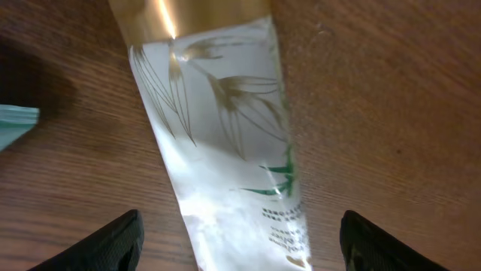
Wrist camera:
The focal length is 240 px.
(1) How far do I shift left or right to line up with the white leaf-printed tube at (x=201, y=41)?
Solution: left by 1.5 cm
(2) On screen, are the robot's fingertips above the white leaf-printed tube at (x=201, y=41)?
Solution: no
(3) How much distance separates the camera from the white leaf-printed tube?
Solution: about 10.0 cm
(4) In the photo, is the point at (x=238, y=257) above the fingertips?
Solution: no
